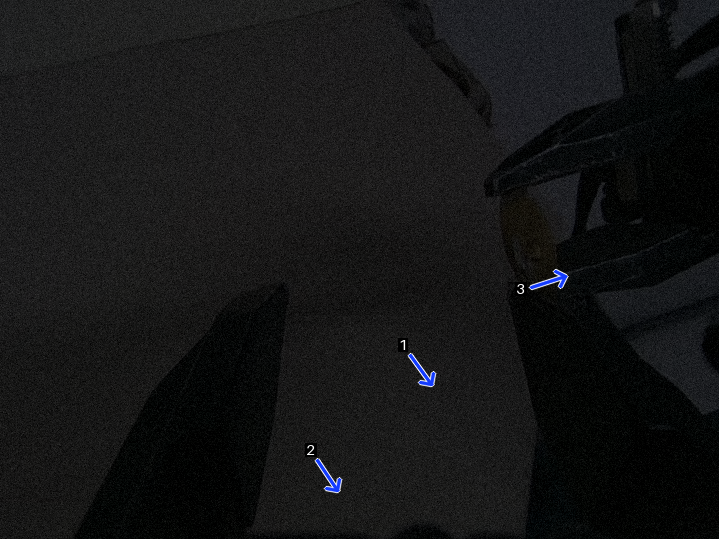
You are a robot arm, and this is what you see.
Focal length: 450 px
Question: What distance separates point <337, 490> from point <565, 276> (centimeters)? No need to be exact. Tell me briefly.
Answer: They're about 15cm apart.

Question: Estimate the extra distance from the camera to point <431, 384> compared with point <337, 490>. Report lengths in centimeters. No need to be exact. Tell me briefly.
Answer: I'd say 8cm.

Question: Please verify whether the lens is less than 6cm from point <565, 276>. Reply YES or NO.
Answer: NO

